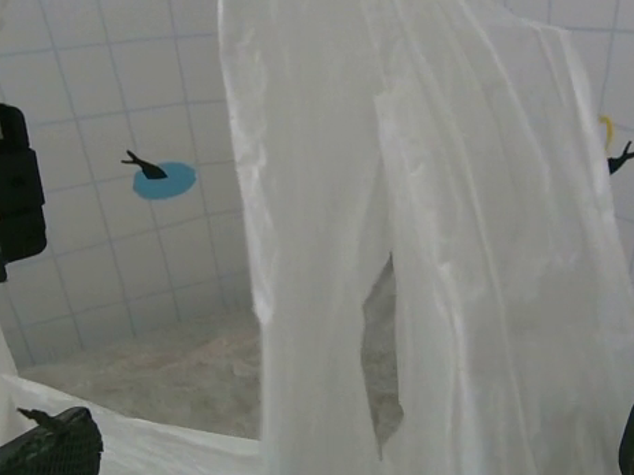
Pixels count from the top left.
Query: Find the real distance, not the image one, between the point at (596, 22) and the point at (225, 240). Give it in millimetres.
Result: roughly 558 mm
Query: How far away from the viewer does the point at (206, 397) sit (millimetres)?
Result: roughly 624 mm
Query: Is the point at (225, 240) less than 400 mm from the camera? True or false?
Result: false
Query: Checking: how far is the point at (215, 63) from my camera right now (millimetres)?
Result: roughly 718 mm
